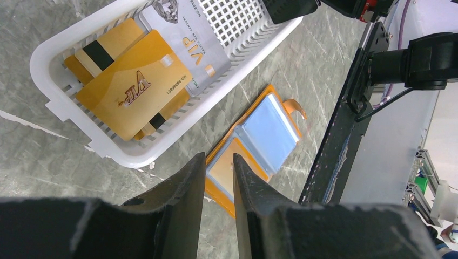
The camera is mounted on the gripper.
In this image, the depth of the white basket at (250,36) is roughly 28.0 cm.
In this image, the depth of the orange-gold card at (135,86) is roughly 19.5 cm.
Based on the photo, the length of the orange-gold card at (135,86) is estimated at 8.5 cm.
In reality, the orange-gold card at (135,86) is 5.3 cm wide.
